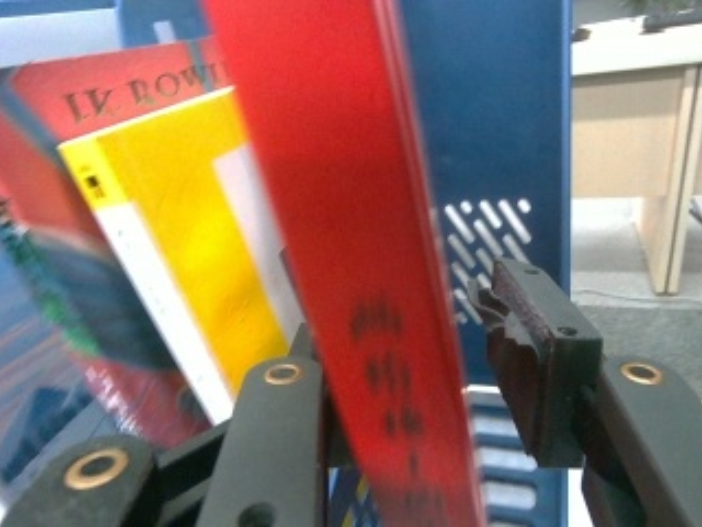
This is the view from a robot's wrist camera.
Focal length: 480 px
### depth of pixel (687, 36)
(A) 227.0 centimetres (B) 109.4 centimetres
(B) 109.4 centimetres

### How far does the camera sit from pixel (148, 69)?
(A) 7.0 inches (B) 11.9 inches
(A) 7.0 inches

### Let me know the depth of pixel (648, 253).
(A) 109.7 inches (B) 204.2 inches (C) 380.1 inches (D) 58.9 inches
(D) 58.9 inches

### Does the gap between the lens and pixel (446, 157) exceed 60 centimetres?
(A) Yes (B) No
(B) No

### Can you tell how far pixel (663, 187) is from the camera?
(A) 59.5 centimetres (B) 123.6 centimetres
(B) 123.6 centimetres

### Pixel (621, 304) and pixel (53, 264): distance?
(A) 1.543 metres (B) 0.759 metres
(A) 1.543 metres

